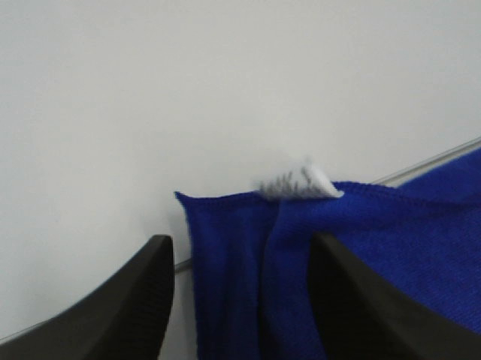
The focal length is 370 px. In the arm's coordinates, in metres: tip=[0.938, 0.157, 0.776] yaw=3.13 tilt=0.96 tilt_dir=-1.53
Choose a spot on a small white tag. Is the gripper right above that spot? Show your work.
Small white tag: pixel (304, 183)
Spot straight below the gripper: (243, 297)
Gap right in the image ≈ 0.030 m
Gap up in the image ≈ 0.053 m
Image right, in the arm's axes = (cos(yaw), sin(yaw)) = (cos(3.13), sin(3.13)) = (-1.000, 0.012)
Image up, in the arm's axes = (-sin(yaw), cos(yaw)) = (-0.012, -1.000)
Move = gap right * image right + gap up * image up = 0.030 * (-1.000, 0.012) + 0.053 * (-0.012, -1.000) = (-0.031, -0.053) m
Target = tip + move = (0.938, 0.157) + (-0.031, -0.053) = (0.907, 0.104) m
Length of the move = sqrt((-0.031)^2 + (-0.053)^2) = 0.061 m
Lined up (within 0.02 m)? 0.061 >= 0.02, so no
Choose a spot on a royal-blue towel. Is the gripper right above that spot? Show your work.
Royal-blue towel: pixel (415, 232)
Spot straight below the gripper: (243, 297)
Gap right in the image ≈ 0.081 m
Gap up in the image ≈ 0.031 m
Image right, in the arm's axes = (cos(yaw), sin(yaw)) = (cos(3.13), sin(3.13)) = (-1.000, 0.012)
Image up, in the arm's axes = (-sin(yaw), cos(yaw)) = (-0.012, -1.000)
Move = gap right * image right + gap up * image up = 0.081 * (-1.000, 0.012) + 0.031 * (-0.012, -1.000) = (-0.081, -0.030) m
Target = tip + move = (0.938, 0.157) + (-0.081, -0.030) = (0.857, 0.127) m
Length of the move = sqrt((-0.081)^2 + (-0.030)^2) = 0.086 m
Lined up (within 0.02 m)? 0.086 >= 0.02, so no
